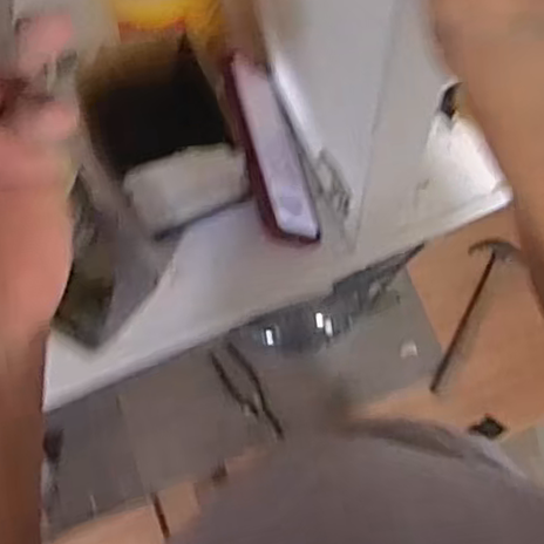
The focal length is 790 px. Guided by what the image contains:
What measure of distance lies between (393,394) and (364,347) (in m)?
0.101

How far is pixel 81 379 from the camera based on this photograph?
0.671m

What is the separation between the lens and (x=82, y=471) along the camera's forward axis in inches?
55.95

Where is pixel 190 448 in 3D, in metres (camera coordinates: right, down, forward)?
(-0.139, 0.306, 1.429)

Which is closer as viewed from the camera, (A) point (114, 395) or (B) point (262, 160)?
(B) point (262, 160)

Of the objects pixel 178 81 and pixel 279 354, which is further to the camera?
pixel 279 354

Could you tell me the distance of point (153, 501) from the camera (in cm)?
140.4

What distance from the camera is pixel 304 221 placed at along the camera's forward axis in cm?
65.9

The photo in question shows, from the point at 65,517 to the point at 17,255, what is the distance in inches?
46.72

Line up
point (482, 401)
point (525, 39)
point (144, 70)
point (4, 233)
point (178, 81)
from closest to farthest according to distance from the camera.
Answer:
1. point (525, 39)
2. point (4, 233)
3. point (144, 70)
4. point (178, 81)
5. point (482, 401)

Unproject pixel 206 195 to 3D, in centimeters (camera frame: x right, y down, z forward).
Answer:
(-5.0, -6.1, 62.6)

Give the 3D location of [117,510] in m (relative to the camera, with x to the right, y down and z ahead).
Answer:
(-0.261, 0.408, 1.427)

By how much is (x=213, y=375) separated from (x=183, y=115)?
0.760 meters

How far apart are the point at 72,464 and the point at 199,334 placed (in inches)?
32.19

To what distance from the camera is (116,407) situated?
1429 millimetres

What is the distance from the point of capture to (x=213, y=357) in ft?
4.711

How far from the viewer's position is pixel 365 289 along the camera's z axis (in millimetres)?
1439

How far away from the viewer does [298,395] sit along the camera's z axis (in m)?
1.441

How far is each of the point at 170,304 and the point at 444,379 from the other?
2.775 feet

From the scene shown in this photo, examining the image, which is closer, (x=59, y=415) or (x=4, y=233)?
(x=4, y=233)

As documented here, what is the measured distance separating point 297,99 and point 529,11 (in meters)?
0.489

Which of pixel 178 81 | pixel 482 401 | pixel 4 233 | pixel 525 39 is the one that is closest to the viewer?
pixel 525 39

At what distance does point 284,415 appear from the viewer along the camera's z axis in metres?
1.435
